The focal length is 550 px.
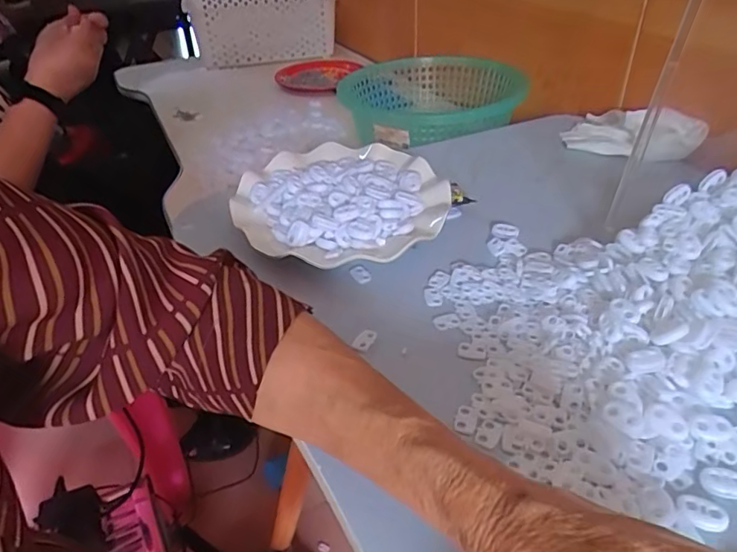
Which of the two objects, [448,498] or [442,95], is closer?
[448,498]

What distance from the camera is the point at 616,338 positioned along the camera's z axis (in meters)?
0.339

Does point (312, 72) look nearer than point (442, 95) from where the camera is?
No

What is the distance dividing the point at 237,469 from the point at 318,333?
96.2cm

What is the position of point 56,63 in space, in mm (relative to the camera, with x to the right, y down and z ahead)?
(-435, -297, 761)

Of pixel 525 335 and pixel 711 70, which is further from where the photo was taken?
pixel 711 70

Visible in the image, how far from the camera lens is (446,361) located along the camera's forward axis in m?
0.352

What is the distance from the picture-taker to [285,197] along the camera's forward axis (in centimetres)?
48.0

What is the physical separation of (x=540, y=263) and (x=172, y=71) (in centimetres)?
99.1

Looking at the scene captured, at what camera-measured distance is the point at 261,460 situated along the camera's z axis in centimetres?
104.5

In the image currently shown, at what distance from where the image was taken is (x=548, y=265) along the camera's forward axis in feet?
1.359

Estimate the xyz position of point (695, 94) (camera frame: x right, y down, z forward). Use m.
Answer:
(0.285, -0.159, 0.476)

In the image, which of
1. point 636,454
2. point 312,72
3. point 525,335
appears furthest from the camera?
point 312,72

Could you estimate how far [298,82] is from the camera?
1.026m

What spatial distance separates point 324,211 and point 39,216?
0.798 feet

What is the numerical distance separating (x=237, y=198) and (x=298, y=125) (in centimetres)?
44.4

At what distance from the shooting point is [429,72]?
813mm

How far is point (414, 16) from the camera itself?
1.115 metres

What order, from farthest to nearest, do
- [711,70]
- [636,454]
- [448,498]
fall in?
[711,70] → [636,454] → [448,498]

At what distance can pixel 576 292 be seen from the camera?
1.252ft

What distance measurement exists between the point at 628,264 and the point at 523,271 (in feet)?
0.235

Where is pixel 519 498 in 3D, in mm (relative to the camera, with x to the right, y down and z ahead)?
(55, 81, 199)

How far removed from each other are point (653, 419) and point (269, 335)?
0.211m
